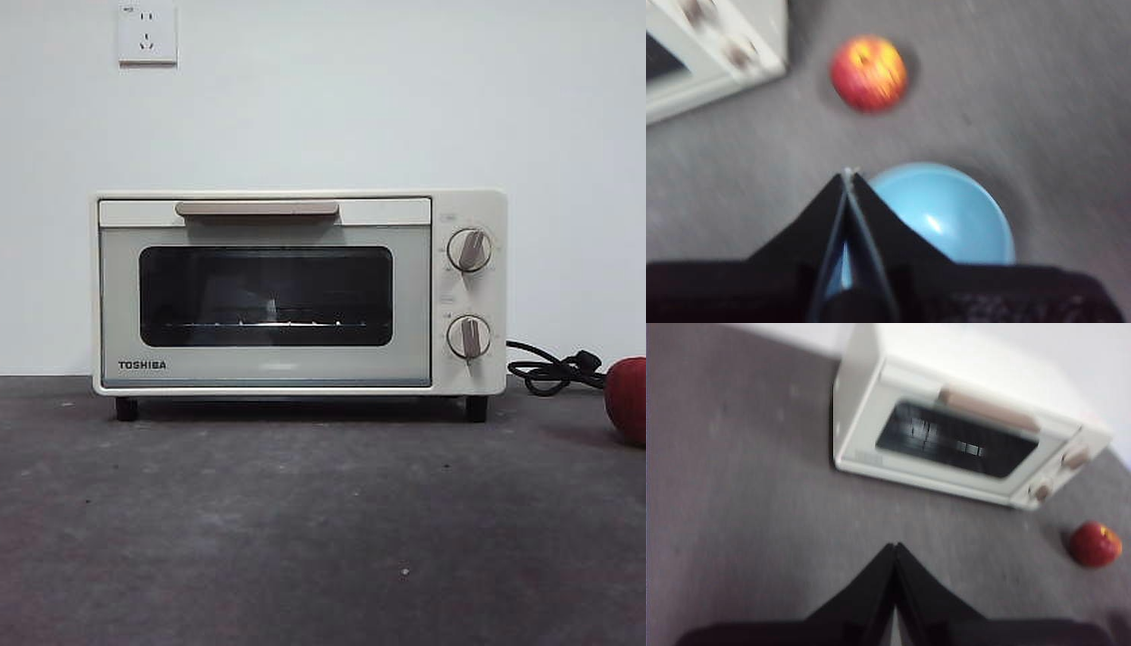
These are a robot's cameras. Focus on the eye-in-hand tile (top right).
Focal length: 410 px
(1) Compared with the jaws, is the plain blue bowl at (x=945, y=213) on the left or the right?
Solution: right
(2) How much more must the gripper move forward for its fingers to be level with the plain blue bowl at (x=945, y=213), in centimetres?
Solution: 16.1
